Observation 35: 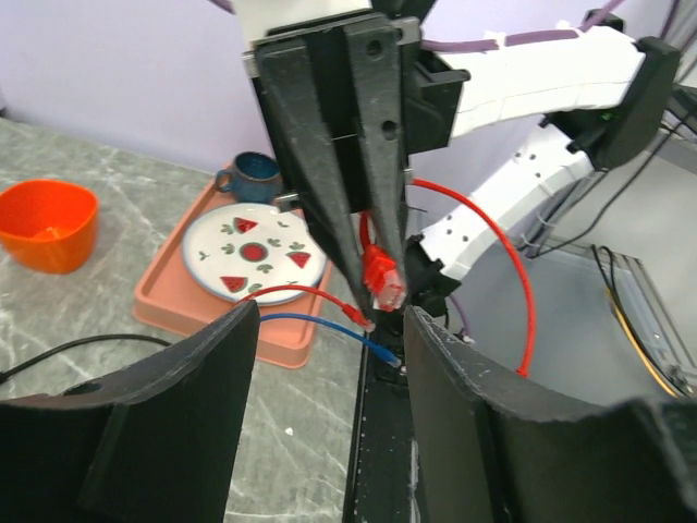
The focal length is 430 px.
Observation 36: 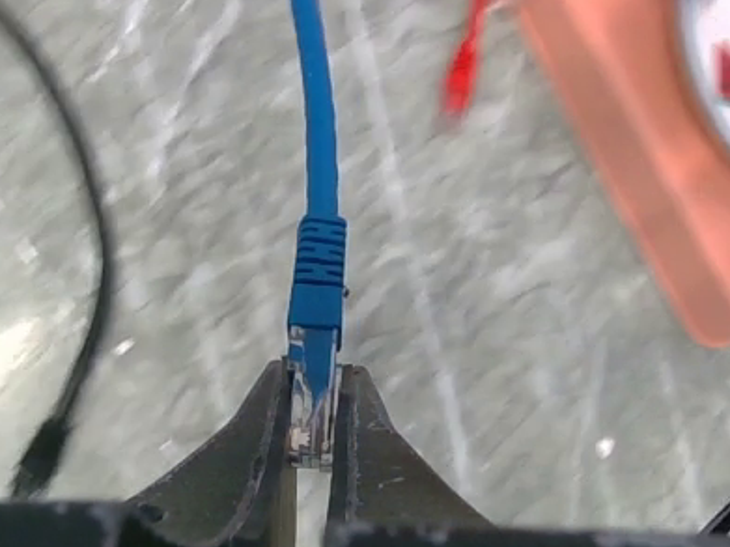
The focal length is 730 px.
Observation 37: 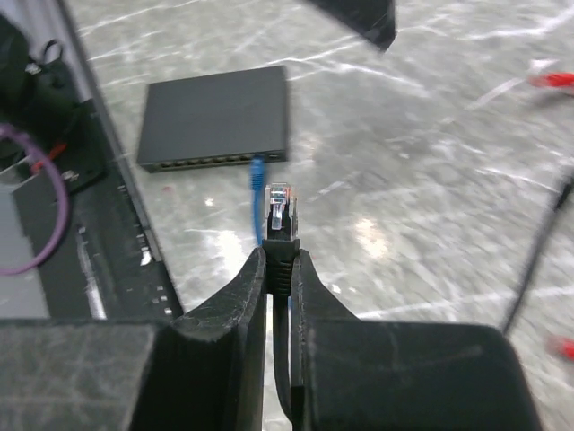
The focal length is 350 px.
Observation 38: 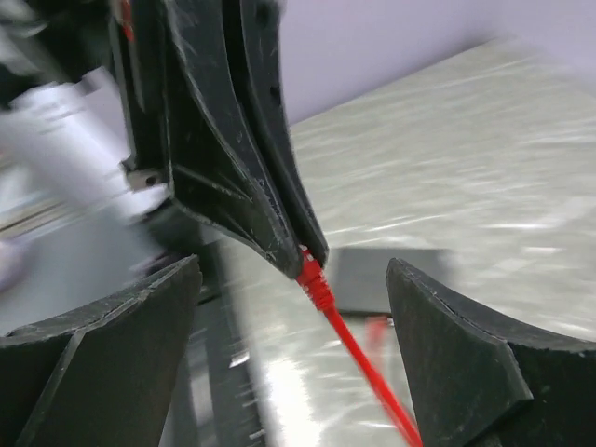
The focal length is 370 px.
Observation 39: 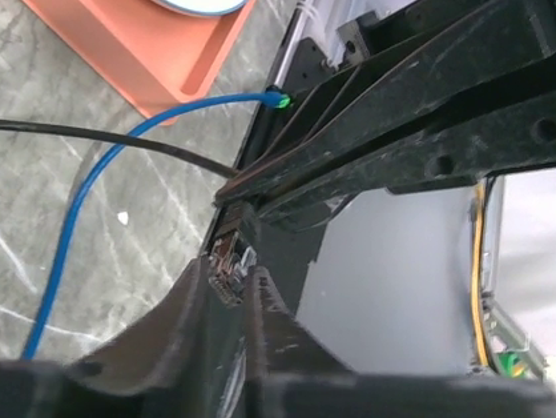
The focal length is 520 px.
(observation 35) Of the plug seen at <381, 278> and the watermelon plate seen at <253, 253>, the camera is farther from the watermelon plate.
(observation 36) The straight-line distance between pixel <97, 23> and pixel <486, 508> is 29.0 cm.
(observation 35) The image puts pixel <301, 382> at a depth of 53.1 cm.
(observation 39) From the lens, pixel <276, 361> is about 8.0 cm away.
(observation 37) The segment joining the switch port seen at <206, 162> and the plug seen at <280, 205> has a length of 25.6 cm.
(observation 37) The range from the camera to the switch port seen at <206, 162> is 36.8 cm.
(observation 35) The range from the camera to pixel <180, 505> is 8.4 cm.
